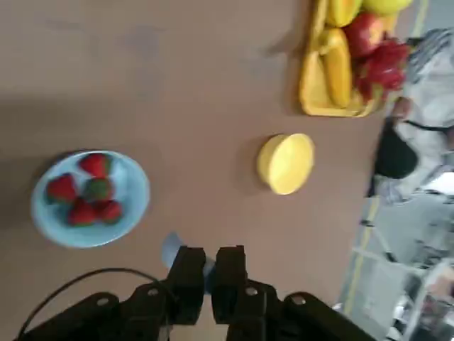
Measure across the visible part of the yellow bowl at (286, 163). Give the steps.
Physical span ≈ 11.8 cm
Opposite edges: (285, 133), (285, 195)
Apparent span = 195 - 133 = 62 px
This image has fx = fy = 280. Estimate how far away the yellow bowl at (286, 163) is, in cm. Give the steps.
Depth = focal length * physical span / apparent span = 280 * 11.8 / 62 = 53.3 cm
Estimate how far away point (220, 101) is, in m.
0.432
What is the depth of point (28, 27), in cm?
27.0
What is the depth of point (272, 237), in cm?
62.5
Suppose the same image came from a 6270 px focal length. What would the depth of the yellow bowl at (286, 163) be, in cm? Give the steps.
Depth = focal length * physical span / apparent span = 6270 * 11.8 / 62 = 1193.3 cm
